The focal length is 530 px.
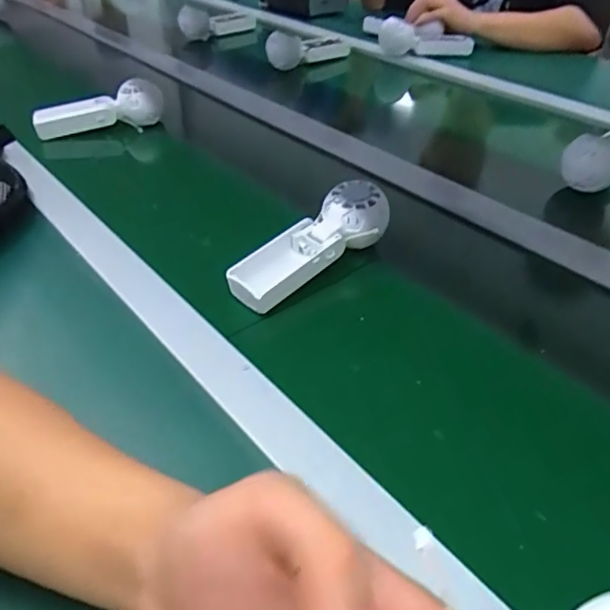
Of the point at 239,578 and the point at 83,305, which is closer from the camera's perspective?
the point at 239,578

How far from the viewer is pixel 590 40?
1016mm

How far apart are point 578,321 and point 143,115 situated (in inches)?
24.24

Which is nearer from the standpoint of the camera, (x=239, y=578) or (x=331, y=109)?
(x=239, y=578)

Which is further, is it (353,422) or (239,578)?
(353,422)

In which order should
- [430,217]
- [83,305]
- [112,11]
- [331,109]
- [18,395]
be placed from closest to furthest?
[18,395] → [83,305] → [430,217] → [331,109] → [112,11]

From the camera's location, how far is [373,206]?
49.3 cm

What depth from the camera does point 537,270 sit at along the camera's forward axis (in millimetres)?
519

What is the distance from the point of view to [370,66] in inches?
42.35

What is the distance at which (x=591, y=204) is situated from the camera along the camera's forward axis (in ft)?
2.040

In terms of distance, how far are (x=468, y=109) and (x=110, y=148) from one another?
36.33 inches

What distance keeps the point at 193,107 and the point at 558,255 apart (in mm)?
699

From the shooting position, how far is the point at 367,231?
48.9 centimetres

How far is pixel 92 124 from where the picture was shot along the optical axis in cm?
74.2

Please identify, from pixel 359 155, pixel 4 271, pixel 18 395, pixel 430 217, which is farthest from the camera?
pixel 359 155

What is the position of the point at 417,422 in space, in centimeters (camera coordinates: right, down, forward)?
(11.0, 11.5, 52.0)

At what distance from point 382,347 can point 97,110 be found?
0.520 meters

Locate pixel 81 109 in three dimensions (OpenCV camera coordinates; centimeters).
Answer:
(-30.7, -26.9, 73.0)

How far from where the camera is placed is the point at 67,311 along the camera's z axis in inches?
17.49

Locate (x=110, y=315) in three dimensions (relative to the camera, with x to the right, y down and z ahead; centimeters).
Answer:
(-15.9, 0.9, 43.4)

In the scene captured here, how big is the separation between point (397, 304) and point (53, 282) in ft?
1.074

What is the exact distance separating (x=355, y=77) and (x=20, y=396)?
1041mm

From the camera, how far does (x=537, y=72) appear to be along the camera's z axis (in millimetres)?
1092
